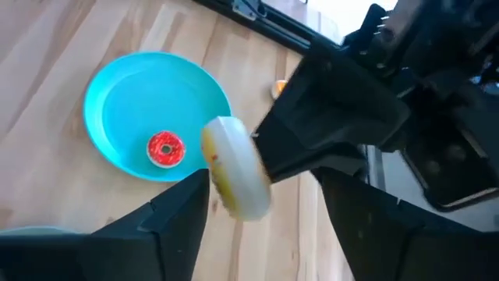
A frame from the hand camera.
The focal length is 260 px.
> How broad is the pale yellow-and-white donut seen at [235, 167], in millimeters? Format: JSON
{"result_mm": 20}
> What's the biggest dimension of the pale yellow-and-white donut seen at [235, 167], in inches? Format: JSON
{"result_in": 1.7}
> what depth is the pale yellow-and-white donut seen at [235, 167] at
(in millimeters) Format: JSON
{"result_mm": 93}
